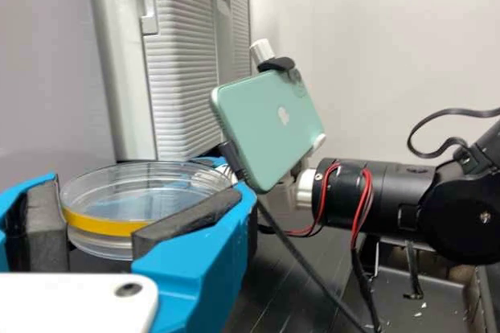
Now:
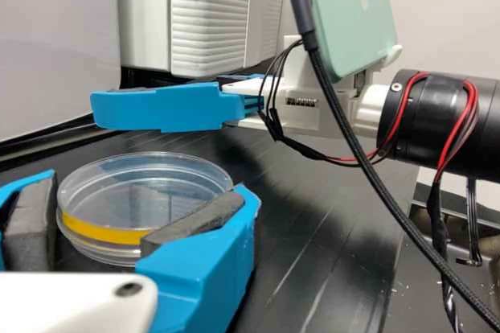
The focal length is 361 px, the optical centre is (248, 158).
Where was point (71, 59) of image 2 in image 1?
[76, 167]
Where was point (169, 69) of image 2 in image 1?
[156, 158]
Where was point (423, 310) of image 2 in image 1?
out of view
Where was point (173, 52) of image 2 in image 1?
[158, 146]
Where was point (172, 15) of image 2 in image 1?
[155, 117]
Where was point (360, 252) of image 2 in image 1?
[312, 300]
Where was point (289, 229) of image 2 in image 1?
[258, 289]
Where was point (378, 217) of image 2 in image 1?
[329, 268]
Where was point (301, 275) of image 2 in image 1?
[265, 325]
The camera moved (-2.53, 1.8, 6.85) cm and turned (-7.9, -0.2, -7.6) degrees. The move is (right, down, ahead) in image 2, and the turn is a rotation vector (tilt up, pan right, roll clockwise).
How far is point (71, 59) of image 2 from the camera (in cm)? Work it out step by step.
Same point in image 1: (76, 167)
Lens distortion: small
Corrected for the turn = (76, 167) rotated by (7.9, 0.2, 7.6) degrees = (79, 94)
Shift in y = 94 − 59 = 35 px
Pixels from centre = 94 − 158 = -64 px
Depth = (focal length × move down − pixels from centre × move ahead) / shift = (361 × 1.8 − (-64) × 6.85) / 35 = (649.8 − (-438.4)) / 35 = 1088.2 / 35 = 31.1 cm
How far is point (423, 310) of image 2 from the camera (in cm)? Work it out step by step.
Same point in image 1: out of view, so can't triangulate
Depth ≈ 36.5 cm
